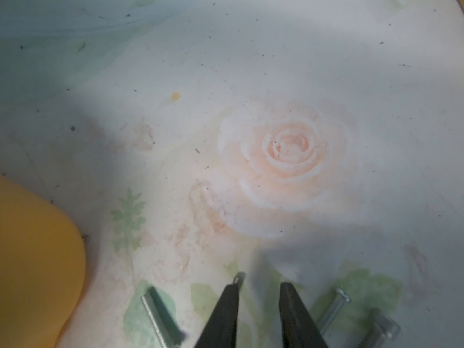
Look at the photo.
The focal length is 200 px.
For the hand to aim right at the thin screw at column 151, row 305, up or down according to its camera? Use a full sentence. Judging by the wrist camera, the tool tip reaches alignment with the thin screw at column 151, row 305 by moving down.
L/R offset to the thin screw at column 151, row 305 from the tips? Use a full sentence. Seen from the wrist camera, the thin screw at column 151, row 305 is offset from the fingertips by 0.06 meters left.
